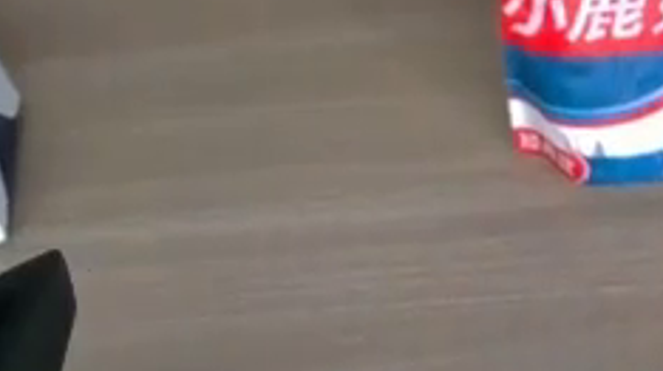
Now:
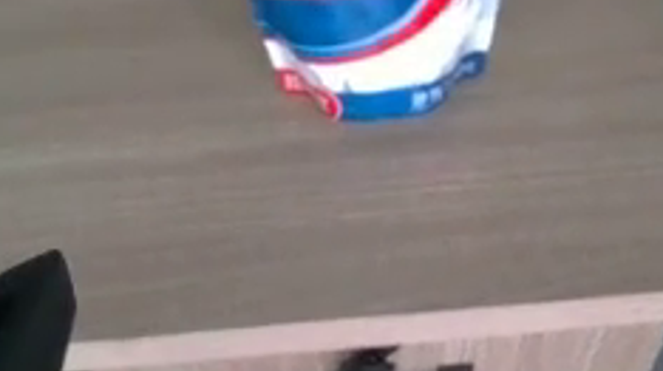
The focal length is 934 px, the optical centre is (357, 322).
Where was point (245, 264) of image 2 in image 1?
[500, 344]
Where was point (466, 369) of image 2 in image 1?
out of view
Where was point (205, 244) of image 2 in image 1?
[453, 321]
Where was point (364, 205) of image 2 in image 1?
[620, 279]
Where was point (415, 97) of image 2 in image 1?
out of view
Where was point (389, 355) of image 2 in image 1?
out of view
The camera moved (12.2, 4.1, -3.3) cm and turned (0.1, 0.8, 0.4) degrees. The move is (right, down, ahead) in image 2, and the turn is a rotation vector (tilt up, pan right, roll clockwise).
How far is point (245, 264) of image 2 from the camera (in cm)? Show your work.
Same point in image 1: (500, 344)
Lens distortion: small
Without the rotation = (500, 344) rotated by (-0.1, -0.8, -0.4) degrees = (487, 345)
Shift in x = 487 - 245 = 242 px
Pixels from centre = 487 - 357 = 130 px
Depth = (focal length * move right - pixels from centre * move ahead) / shift = (934 * 12.2 - 130 * (-3.3)) / 242 = (11394.8 - (-429)) / 242 = 11823.8 / 242 = 48.9 cm
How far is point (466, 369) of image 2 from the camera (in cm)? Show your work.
Same point in image 1: out of view, so can't triangulate
Depth ≈ 53.4 cm
